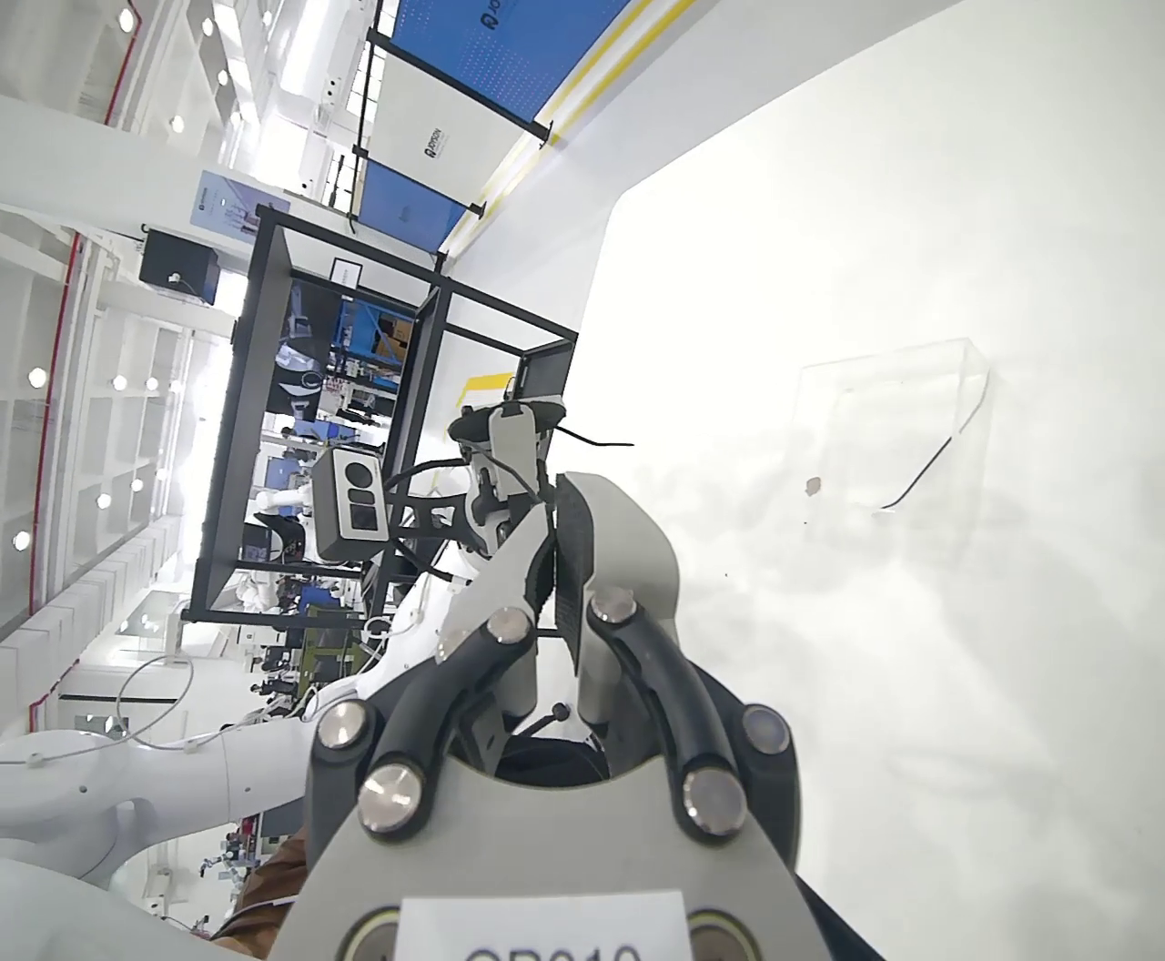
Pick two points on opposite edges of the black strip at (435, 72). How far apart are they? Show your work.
Actual span ~ 109.8 cm
Opposite edges: (368, 34), (548, 137)
Apparent span = sqrt((548 - 368)**2 + (137 - 34)**2) = 207 px
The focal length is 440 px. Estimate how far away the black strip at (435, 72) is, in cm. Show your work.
Depth = focal length * actual span / apparent span = 440 * 109.8 / 207 = 233.4 cm
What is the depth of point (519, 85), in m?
2.41
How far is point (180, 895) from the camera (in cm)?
279.0
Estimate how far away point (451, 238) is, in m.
4.00
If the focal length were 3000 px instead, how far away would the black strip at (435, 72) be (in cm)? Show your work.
Depth = focal length * actual span / apparent span = 3000 * 109.8 / 207 = 1591.3 cm
